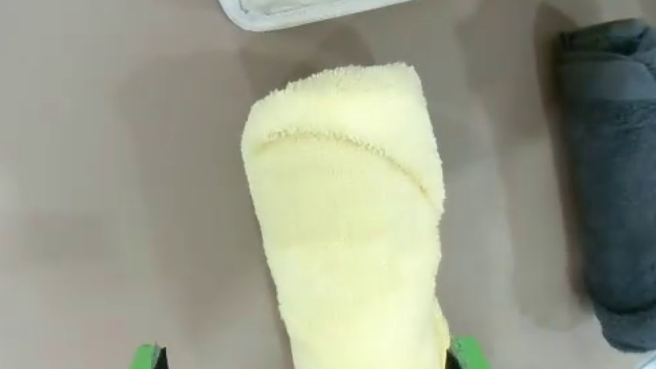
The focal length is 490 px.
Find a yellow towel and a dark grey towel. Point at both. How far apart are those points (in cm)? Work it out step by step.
Yellow towel: pixel (342, 161), depth ≈ 17.4 cm
Dark grey towel: pixel (619, 71), depth ≈ 21.0 cm
Gap across the image ≈ 16.0 cm
Depth gap = 21.0 - 17.4 = 3.6 cm
Straight-line distance = √(gap across the image² + depth gap²) = √(16.0² + 3.6²) = 16.4 cm
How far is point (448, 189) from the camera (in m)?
0.266
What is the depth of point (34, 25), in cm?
20.0
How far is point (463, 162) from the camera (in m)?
0.265
